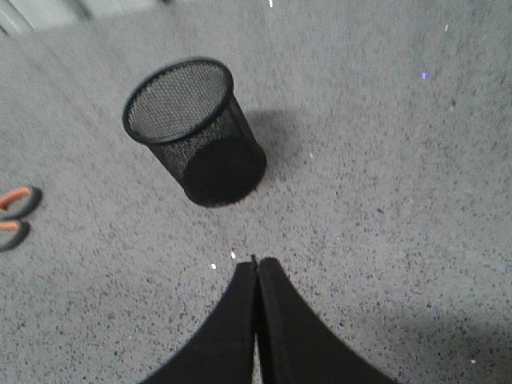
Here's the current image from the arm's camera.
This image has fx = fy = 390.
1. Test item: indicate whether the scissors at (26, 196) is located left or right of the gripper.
left
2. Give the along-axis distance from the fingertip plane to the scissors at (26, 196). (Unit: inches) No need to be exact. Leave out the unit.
12
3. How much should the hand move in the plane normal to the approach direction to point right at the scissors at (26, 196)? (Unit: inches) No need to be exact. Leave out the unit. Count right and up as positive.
-10, -4
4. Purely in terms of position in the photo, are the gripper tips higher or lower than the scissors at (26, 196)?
lower
